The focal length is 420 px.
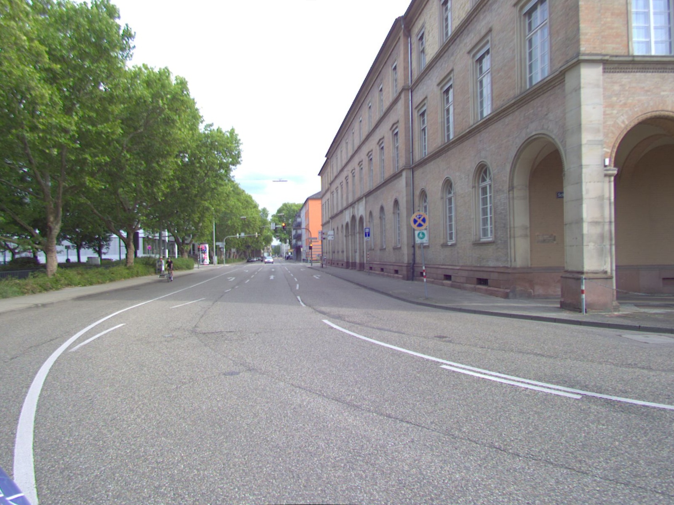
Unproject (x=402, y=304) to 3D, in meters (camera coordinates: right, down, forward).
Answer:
(2.10, 1.64, 13.74)

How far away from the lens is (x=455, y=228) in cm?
1793

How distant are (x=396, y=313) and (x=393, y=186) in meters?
14.5

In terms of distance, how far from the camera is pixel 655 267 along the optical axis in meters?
13.8

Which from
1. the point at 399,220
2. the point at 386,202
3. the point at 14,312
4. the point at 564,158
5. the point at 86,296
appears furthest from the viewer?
the point at 386,202

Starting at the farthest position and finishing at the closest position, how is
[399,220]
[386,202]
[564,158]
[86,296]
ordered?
[386,202], [399,220], [86,296], [564,158]

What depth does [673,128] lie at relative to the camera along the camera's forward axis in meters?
11.0

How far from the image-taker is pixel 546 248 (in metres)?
13.6

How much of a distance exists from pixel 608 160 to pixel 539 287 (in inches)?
176

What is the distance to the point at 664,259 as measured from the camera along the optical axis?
1395 centimetres

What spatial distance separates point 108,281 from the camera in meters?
26.6

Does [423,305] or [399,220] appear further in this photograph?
[399,220]

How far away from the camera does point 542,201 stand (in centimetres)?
1362

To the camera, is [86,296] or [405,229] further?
[405,229]

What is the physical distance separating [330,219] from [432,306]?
129 ft

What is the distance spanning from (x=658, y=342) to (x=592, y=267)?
3050 millimetres

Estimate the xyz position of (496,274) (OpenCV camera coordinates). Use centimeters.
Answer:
(531, 71, 1441)

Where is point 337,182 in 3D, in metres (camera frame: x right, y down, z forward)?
(0.01, -7.46, 46.37)

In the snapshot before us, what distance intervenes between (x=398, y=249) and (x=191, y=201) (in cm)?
2026

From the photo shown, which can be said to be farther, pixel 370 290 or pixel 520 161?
pixel 370 290

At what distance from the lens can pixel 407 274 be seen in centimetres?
2251

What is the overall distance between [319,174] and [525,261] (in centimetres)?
5124

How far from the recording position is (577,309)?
34.5 ft
